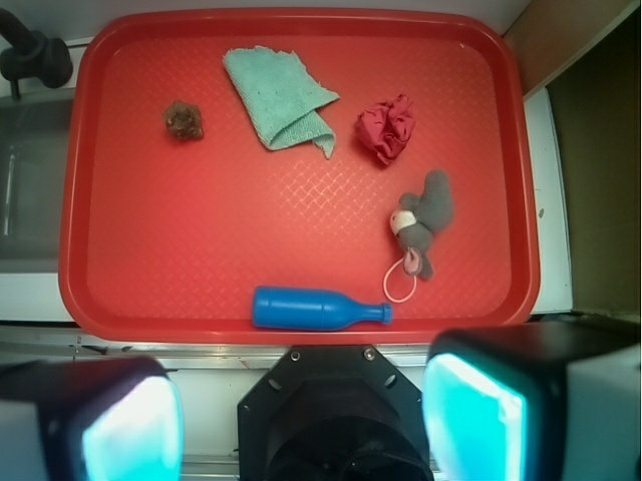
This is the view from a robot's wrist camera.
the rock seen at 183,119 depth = 26.2 centimeters
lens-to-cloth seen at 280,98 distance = 28.4 centimeters
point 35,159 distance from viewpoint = 29.1 centimeters
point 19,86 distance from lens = 29.7 centimeters
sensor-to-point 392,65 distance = 29.7 centimeters
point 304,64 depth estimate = 29.6 centimeters
